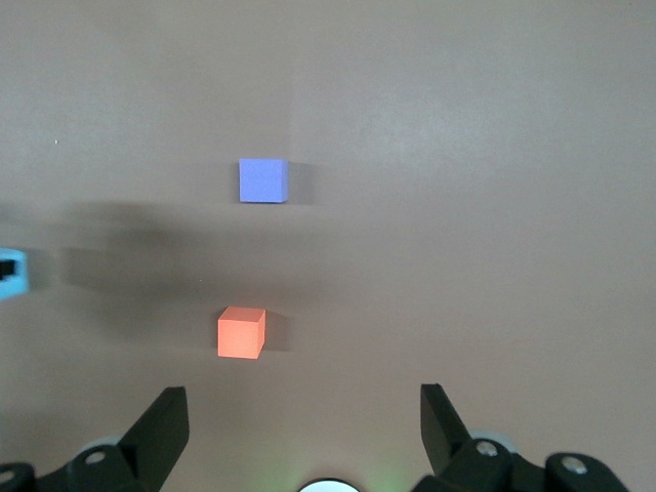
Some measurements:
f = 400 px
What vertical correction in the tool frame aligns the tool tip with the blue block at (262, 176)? up: 11.2 centimetres
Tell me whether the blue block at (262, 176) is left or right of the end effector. left
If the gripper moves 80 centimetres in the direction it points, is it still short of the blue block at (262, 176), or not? no
